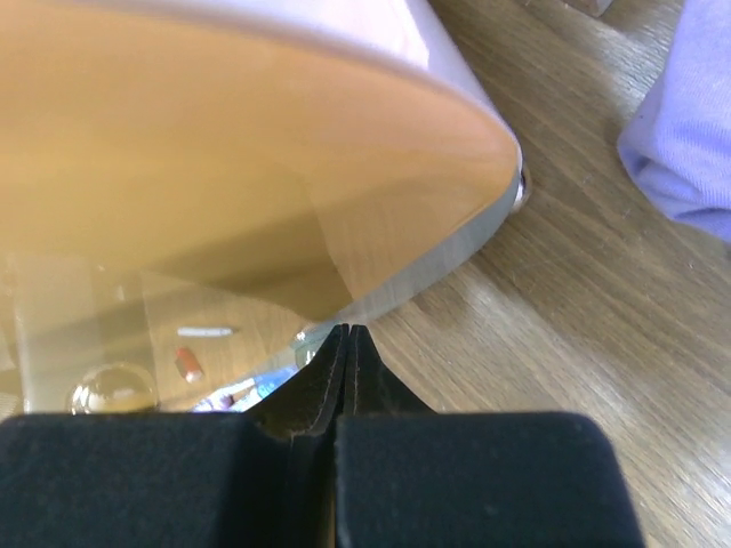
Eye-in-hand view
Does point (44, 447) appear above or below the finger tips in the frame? Point (44, 447) appears below the finger tips in the frame.
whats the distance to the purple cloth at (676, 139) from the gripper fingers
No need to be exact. Looks like 108 millimetres.
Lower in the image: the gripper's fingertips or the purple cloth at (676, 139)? The gripper's fingertips are lower in the image.
